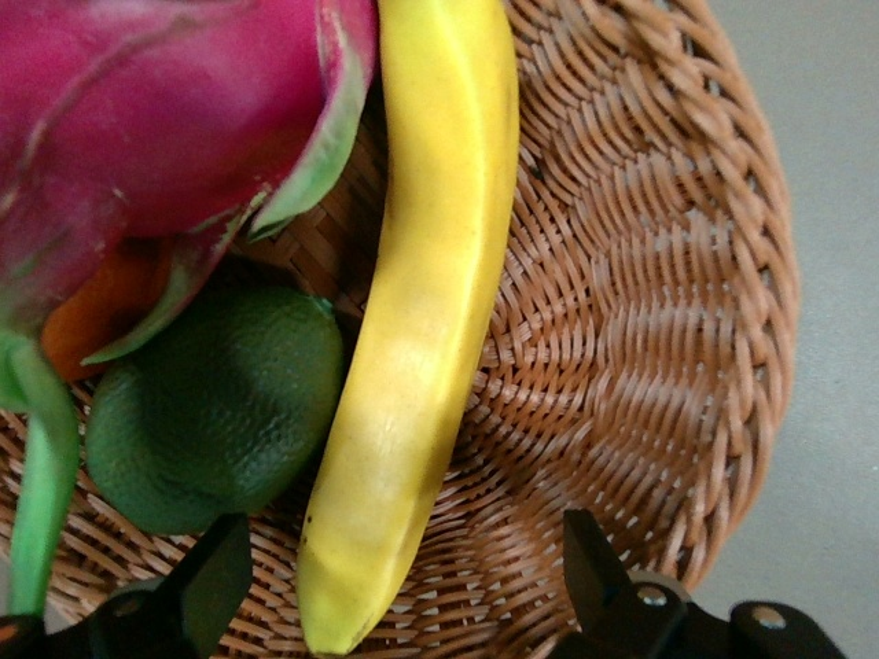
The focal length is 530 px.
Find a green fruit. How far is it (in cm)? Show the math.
Location: (212, 412)
Opposite edges: (107, 499), (334, 319)
Size in pixels = √((334 − 107)² + (499 − 319)²) = 290 px
Real size ≈ 8.0 cm
Depth = focal length × real size / size in pixels = 530 × 8.0 / 290 = 14.6 cm
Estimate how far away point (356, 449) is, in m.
0.149
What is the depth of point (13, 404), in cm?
10.2
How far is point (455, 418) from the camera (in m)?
0.154
